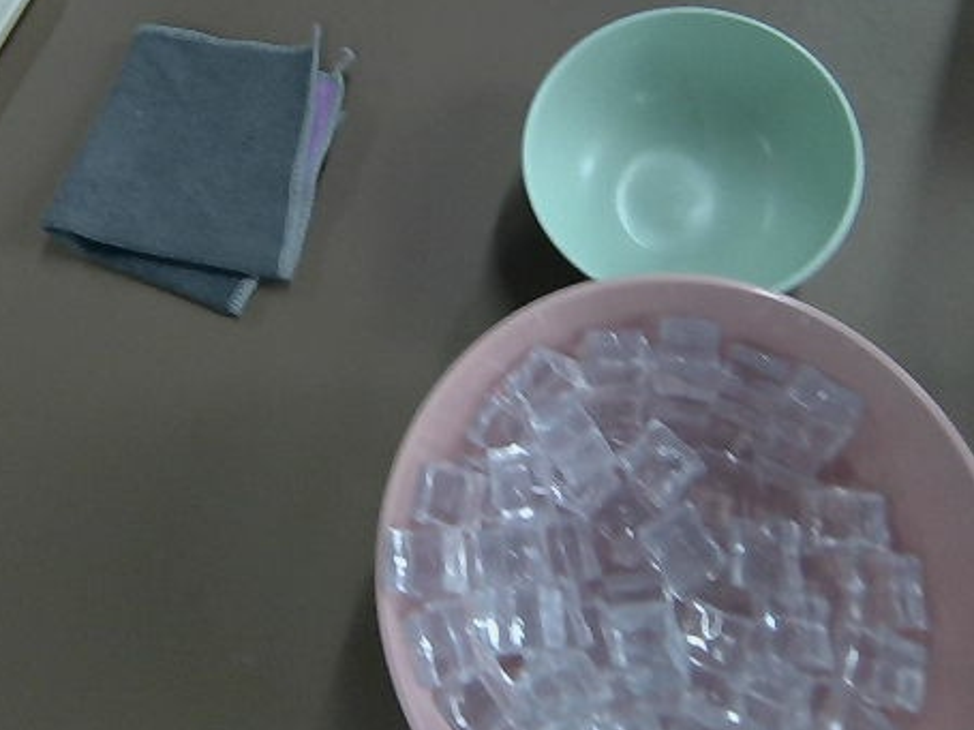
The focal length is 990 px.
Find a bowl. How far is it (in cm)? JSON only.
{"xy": [692, 146], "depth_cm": 46.0}
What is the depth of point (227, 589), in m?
0.43
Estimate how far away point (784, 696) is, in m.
0.34
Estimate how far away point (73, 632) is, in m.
0.44
